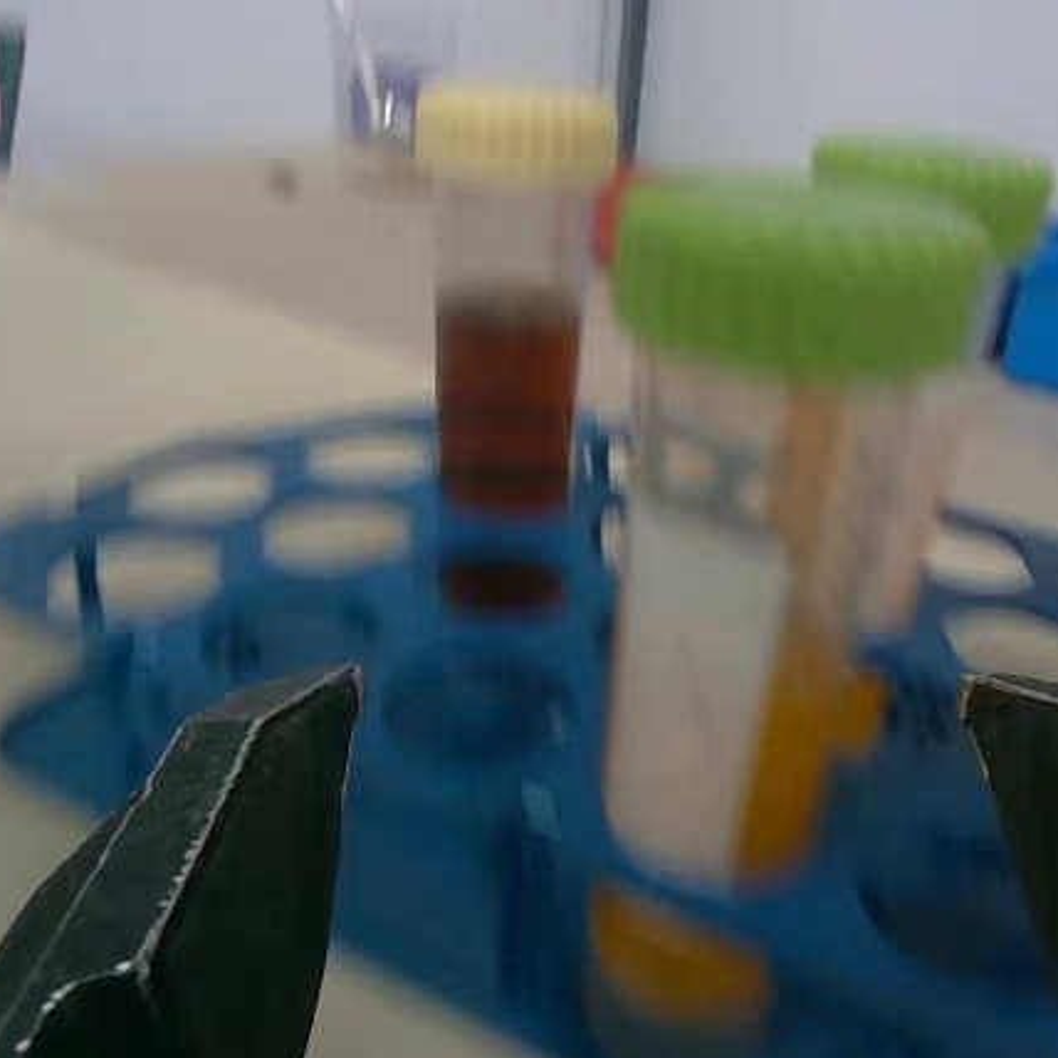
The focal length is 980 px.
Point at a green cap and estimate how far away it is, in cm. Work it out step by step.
Position in the image: (1004, 186)
Edges: (815, 158), (1045, 215)
Apparent size = sqrt((1045 - 815)^2 + (215 - 158)^2) = 237 px
Actual size: about 3.5 cm
Depth = focal length * actual size / apparent size = 980 * 3.5 / 237 = 14.5 cm
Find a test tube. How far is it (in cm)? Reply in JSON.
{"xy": [789, 310], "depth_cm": 8.7}
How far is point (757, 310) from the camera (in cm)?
8.8
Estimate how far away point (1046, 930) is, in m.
0.085
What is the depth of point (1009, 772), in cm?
9.2
